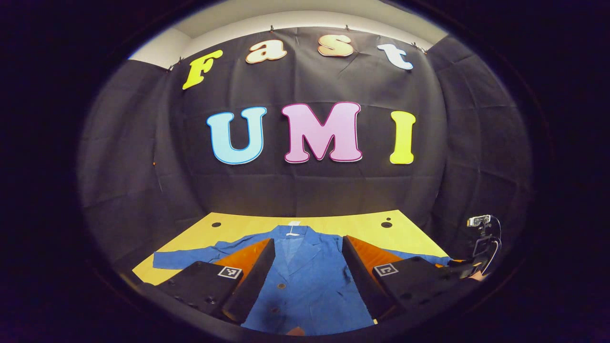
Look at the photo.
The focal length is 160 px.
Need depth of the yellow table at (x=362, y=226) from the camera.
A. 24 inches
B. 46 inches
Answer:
A. 24 inches
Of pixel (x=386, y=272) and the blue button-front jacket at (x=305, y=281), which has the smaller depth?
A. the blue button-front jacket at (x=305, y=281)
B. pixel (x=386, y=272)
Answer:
B. pixel (x=386, y=272)
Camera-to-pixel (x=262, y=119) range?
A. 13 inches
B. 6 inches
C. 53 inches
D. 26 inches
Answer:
D. 26 inches
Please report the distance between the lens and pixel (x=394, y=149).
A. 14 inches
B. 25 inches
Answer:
B. 25 inches
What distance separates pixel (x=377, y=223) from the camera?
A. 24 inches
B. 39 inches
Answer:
A. 24 inches
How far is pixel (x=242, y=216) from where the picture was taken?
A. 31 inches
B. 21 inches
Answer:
A. 31 inches
